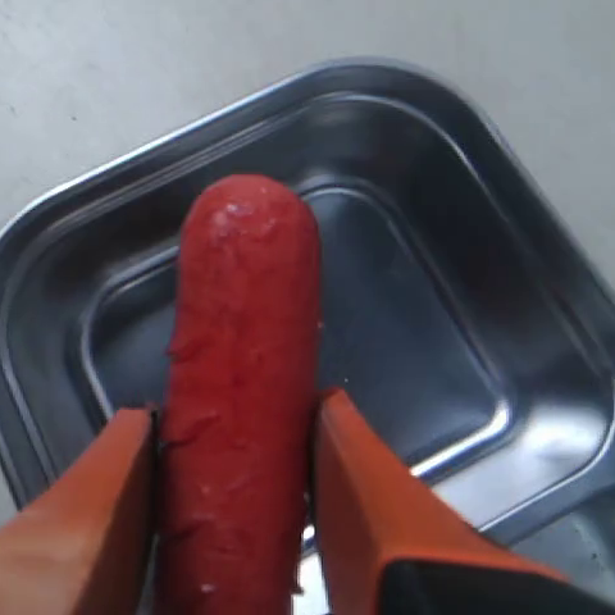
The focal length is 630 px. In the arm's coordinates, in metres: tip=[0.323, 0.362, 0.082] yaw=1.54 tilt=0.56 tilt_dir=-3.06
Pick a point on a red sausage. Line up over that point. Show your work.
Red sausage: pixel (240, 386)
Going straight down, the gripper lands at: (251, 432)
Gap right in the picture: about 0.002 m
Gap up in the picture: about 0.011 m
Picture right, in the arm's axes = (cos(yaw), sin(yaw)) = (cos(1.54), sin(1.54)) = (0.031, 1.000)
Picture up, in the arm's axes = (-sin(yaw), cos(yaw)) = (-1.000, 0.031)
Move = gap right * picture right + gap up * picture up = 0.002 * (0.031, 1.000) + 0.011 * (-1.000, 0.031) = (-0.011, 0.002) m
New position = tip + move = (0.323, 0.362) + (-0.011, 0.002) = (0.312, 0.364) m
Length of the move = sqrt((-0.011)^2 + 0.002^2) = 0.011 m
Lined up before moving (within 0.02 m)? 0.011 < 0.02, so yes
